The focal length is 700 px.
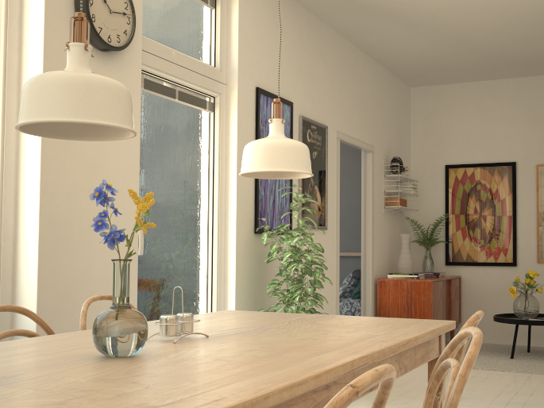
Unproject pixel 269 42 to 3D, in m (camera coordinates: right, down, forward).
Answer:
(-0.01, -1.15, 5.02)

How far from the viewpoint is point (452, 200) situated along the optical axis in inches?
308

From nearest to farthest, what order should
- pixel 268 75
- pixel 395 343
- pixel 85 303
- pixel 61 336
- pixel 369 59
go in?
pixel 395 343
pixel 61 336
pixel 85 303
pixel 268 75
pixel 369 59

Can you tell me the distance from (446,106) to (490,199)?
1178mm

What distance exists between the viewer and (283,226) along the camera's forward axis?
4622 millimetres

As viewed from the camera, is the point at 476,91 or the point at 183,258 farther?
the point at 476,91

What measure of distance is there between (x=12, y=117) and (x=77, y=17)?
6.18 feet

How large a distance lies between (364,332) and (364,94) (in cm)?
497

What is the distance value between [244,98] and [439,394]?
3.19m

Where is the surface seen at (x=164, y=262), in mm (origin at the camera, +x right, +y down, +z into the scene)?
(-612, 335, 4066)

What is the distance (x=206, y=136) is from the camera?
4488 millimetres

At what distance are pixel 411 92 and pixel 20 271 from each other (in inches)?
233

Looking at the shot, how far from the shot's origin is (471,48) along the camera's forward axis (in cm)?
652

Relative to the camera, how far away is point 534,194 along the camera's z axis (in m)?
7.42

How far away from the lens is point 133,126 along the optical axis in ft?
4.67

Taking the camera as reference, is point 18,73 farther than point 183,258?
No

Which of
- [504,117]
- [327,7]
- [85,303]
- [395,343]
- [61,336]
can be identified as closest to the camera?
[395,343]

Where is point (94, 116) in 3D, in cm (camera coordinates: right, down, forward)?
(-33, -16, 133)

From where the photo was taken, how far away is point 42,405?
1.06 m

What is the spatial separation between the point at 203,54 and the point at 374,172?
293cm

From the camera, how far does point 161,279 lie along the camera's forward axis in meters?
4.03

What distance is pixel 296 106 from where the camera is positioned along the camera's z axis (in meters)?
5.39

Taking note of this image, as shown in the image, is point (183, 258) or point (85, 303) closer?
point (85, 303)
